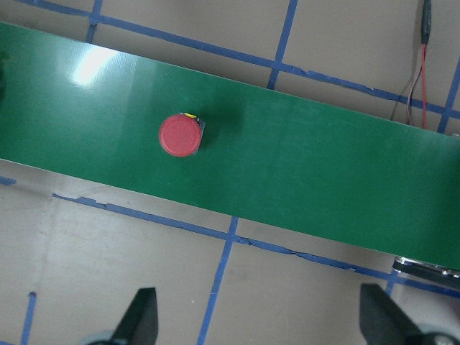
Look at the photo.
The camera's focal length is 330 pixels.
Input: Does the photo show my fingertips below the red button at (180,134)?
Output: yes
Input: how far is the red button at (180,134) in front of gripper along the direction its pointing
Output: 6.3 in
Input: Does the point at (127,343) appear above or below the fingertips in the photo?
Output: below
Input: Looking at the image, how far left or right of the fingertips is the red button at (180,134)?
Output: left by 2.4 in
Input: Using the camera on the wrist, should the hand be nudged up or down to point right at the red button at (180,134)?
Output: up
